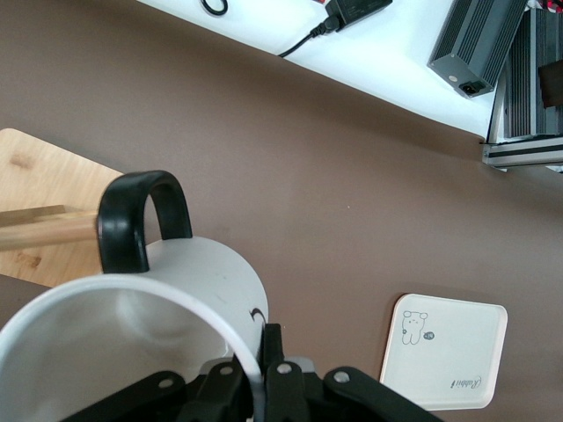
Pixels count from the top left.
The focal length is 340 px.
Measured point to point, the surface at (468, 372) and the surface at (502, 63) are 61.0 centimetres apart.
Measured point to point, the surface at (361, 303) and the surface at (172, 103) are 43.9 centimetres apart.
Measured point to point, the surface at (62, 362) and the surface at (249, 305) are 8.1 centimetres apart.
